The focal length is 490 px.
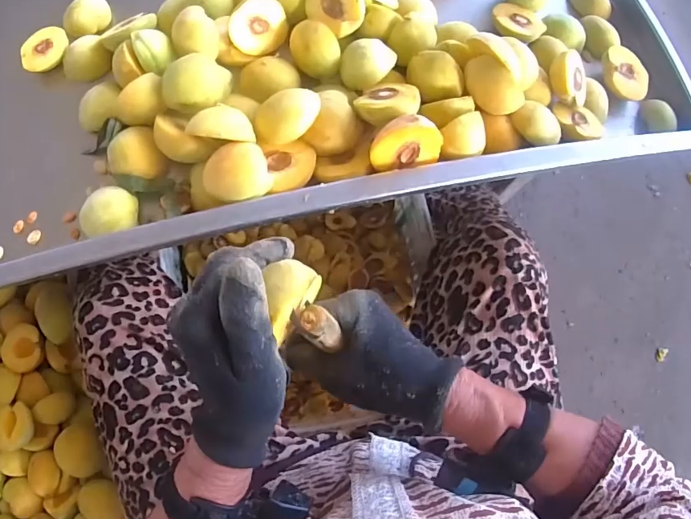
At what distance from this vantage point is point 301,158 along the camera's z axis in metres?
0.45

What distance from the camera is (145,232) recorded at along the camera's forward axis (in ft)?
1.33

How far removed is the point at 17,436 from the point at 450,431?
51.7cm

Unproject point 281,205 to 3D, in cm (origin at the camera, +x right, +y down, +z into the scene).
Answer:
(-5.5, -4.7, 42.9)

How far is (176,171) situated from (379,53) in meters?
0.24

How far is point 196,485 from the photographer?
28.6 cm

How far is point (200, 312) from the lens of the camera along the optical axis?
272 mm

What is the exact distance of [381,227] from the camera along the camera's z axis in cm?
69.1

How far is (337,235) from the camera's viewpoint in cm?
67.8

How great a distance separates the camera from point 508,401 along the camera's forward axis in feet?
1.03

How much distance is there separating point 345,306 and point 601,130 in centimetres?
38.6

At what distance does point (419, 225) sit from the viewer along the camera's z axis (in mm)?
622

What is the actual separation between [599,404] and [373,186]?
73.9 centimetres

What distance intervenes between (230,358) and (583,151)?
1.359ft

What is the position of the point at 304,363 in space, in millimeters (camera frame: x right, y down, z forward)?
(-28, 74, 345)

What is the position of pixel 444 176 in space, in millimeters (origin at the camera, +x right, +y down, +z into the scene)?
(93, -76, 446)

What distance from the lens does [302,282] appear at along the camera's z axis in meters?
0.30
